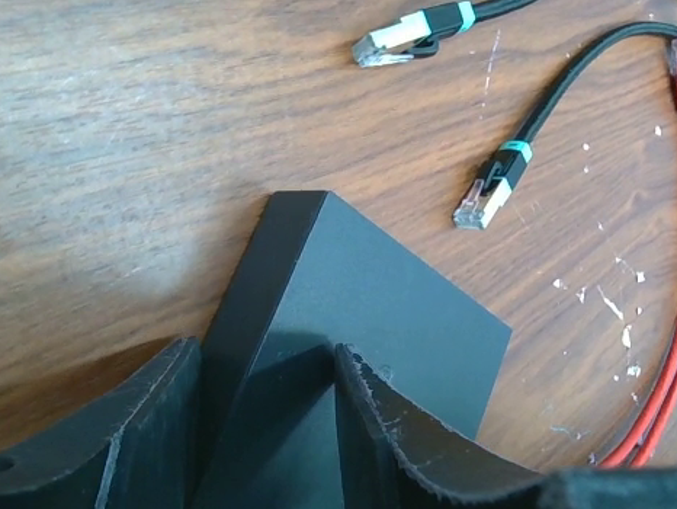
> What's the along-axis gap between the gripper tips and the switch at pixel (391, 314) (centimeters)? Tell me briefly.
1.7 centimeters more.
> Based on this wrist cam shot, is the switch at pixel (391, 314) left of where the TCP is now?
Nope.
